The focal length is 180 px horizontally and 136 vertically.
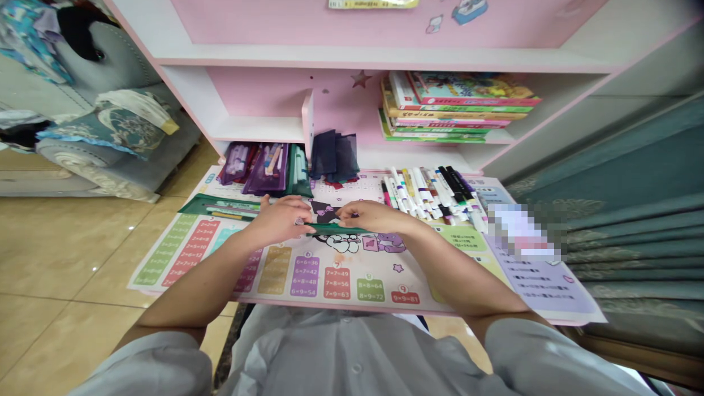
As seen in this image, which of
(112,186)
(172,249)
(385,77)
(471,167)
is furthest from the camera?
(112,186)

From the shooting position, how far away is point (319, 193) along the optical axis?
0.445 meters

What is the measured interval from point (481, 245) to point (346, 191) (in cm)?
32.7

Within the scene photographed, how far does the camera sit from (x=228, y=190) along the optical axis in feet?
1.313

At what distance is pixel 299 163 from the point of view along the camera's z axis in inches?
17.45

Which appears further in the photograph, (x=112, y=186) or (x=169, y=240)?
(x=112, y=186)

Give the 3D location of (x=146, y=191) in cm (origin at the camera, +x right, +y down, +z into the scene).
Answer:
(-125.4, -5.0, 84.1)

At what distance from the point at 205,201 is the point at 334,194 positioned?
31.8 centimetres

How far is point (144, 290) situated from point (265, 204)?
293 millimetres

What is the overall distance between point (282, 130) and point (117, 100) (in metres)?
1.061

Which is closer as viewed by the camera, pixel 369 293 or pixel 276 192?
pixel 369 293

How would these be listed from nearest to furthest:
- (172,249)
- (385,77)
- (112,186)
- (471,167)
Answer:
(172,249)
(385,77)
(471,167)
(112,186)

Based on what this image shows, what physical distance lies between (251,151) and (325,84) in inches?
11.41

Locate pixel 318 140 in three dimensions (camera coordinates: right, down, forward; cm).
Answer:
(-10.9, -24.2, 54.1)

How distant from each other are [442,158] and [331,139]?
14.35 inches

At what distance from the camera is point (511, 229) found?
1.530 feet

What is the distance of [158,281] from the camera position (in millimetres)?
249

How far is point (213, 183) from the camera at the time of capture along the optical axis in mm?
399

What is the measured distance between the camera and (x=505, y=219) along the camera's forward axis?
47.1 cm

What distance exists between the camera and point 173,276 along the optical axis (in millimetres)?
260

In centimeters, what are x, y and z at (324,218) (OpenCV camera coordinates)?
(-6.6, 6.4, 40.4)

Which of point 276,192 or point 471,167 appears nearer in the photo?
point 276,192

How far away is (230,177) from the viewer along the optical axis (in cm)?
39.5
